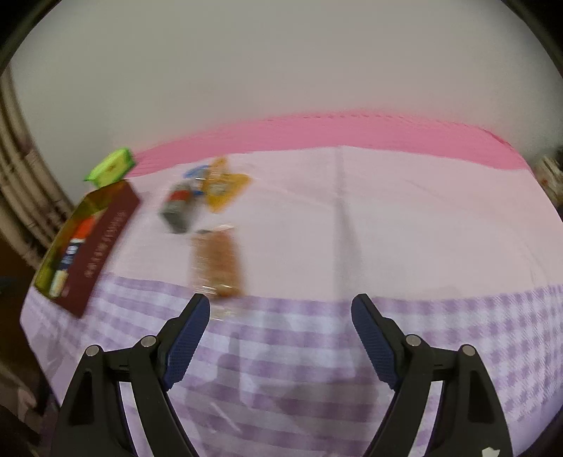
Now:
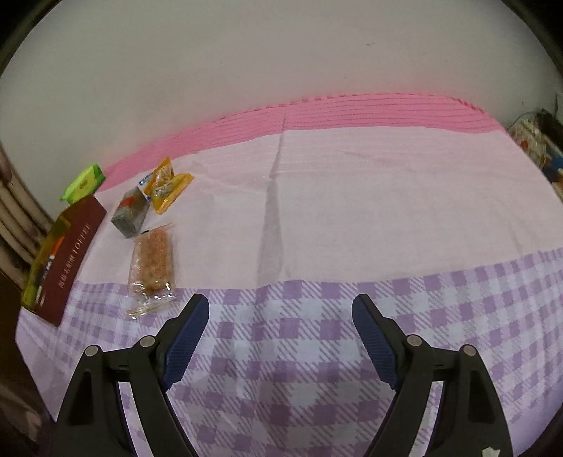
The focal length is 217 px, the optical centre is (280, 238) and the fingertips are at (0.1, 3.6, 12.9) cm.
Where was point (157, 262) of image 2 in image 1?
[225, 267]
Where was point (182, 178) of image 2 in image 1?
[241, 179]
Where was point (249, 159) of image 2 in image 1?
[309, 170]
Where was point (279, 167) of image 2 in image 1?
[340, 183]
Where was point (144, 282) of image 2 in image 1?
[213, 286]
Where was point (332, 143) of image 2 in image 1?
[387, 167]
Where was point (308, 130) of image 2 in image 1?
[363, 149]
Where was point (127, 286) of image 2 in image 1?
[187, 288]
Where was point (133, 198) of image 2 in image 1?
[188, 193]
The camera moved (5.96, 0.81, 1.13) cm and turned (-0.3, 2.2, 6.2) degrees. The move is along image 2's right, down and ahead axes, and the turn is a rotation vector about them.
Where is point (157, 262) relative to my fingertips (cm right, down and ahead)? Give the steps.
In image 1: (225, 267)
Lens distortion: too large to triangulate
Depth by eye: about 17.1 cm
Right of the camera: about -11.0 cm
Down from the camera: about 2.2 cm
From the fingertips = (right, down, depth) - fingertips = (-11.0, 2.2, 17.1) - (0.1, 3.6, 12.9) = (-11.1, -1.4, 4.2) cm
Would closing now pinch that exact spot? no
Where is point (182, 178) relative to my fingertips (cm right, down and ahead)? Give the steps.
In image 1: (241, 179)
Lens distortion: too large to triangulate
Depth by eye: about 26.1 cm
Right of the camera: about -13.2 cm
Down from the camera: about -8.0 cm
From the fingertips = (right, down, depth) - fingertips = (-13.2, -8.0, 26.1) - (0.1, 3.6, 12.9) = (-13.3, -11.6, 13.2) cm
Would closing now pinch that exact spot? no
